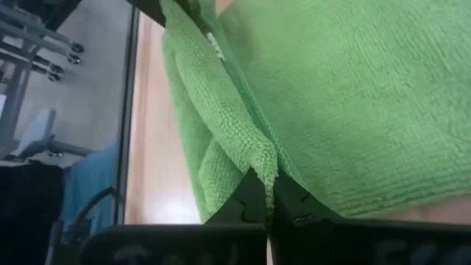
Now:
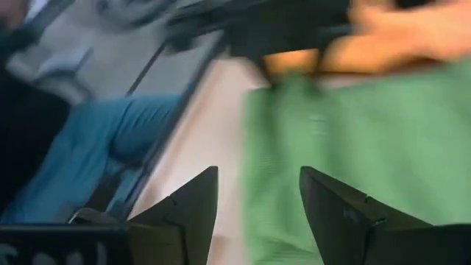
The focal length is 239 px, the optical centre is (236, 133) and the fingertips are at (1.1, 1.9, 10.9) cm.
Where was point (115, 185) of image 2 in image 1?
[85, 231]
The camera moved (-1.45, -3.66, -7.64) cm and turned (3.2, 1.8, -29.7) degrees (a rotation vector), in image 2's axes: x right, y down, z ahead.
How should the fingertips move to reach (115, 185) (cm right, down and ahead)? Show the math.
Same point in image 1: (85, 231)
Lens distortion: small
Without the rotation = (85, 231) rotated by (-3.2, -1.8, 29.7) degrees = (39, 155)
Disparity in x = 39 − 115 = -76 px
Pixels from centre = 39 − 236 = -197 px
Depth = (focal length × move right − pixels from centre × move ahead) / disparity = (239 × (-1.45) − (-197) × (-7.64)) / (-76) = (-346.55 − 1505.08) / (-76) = -1851.63 / (-76) = 24.4 cm
Right of the camera = (x − centre x) × depth / focal length = (115 − 236) × 24.4 / 239 = -12.4 cm
Down from the camera = (y − centre y) × depth / focal length = (185 − 133) × 24.4 / 239 = 5.3 cm
Offset = (right, down, depth) − fingertips = (-12.4, 5.3, 24.4) − (1.1, 1.9, 10.9) = (-13.5, 3.4, 13.5) cm
Between the fingers? no
